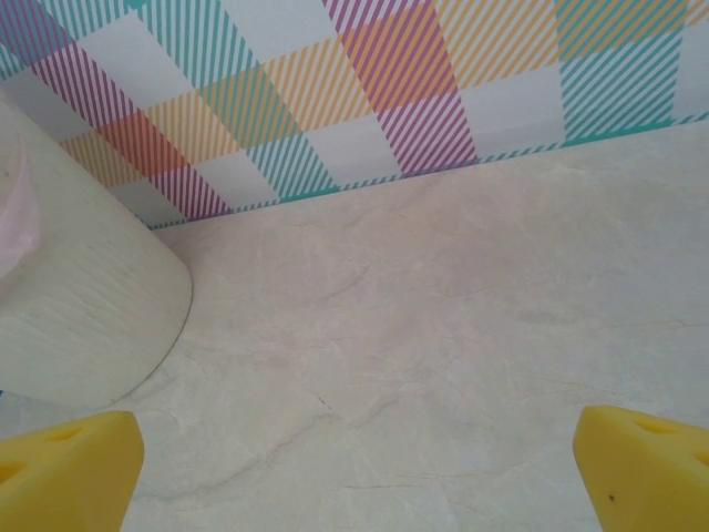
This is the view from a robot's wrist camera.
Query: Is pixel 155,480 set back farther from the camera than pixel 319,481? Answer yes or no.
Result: yes
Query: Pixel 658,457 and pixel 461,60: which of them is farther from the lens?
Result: pixel 461,60
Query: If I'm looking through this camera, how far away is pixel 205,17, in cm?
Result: approximately 39.9 cm
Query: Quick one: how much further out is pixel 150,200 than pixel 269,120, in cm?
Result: approximately 15.8 cm
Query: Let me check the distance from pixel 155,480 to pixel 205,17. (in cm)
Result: approximately 43.5 cm
